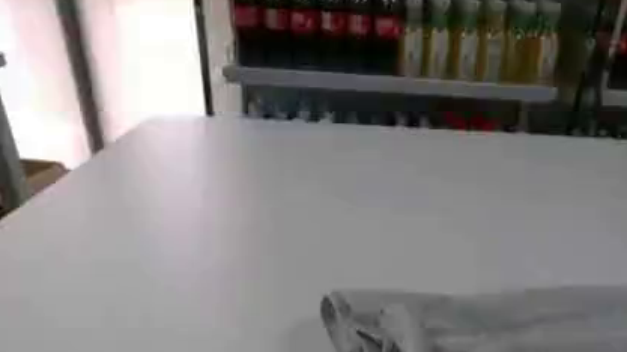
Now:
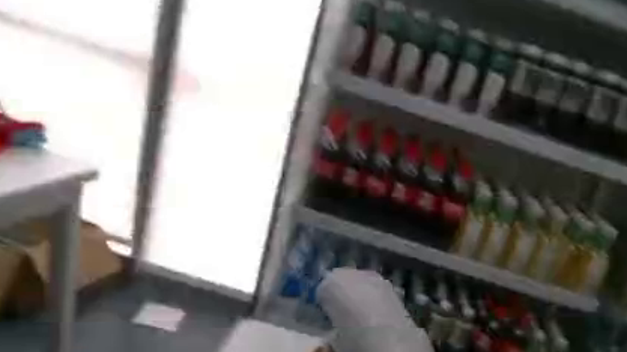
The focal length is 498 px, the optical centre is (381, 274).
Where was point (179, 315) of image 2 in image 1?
hidden
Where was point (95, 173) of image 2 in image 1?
[1, 55]
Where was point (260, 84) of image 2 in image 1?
out of view
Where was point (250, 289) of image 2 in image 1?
hidden
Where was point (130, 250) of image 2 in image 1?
hidden
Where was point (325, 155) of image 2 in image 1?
[241, 1]
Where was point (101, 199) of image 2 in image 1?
[52, 135]
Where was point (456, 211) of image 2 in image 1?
[390, 27]
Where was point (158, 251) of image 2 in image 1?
hidden
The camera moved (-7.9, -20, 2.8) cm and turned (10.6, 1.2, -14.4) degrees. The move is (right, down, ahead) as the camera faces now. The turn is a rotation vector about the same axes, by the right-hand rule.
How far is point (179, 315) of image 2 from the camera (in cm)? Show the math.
Same point in image 1: hidden, so can't triangulate
Depth ≈ 192.4 cm
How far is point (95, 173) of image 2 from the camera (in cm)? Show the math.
Same point in image 1: (1, 55)
Lens distortion: small
Corrected for the turn = (1, 55) rotated by (-10.6, -1.2, 14.4) degrees = (66, 73)
Shift in y = 73 - 173 = -100 px
Pixels from centre = 73 - 274 = -201 px
Depth = (focal length · move down - pixels from centre · move ahead) / shift = (498 · (-20) - (-201) · 2.8) / (-100) = (-9960 - (-562.8)) / (-100) = -9397.2 / (-100) = 94.0 cm
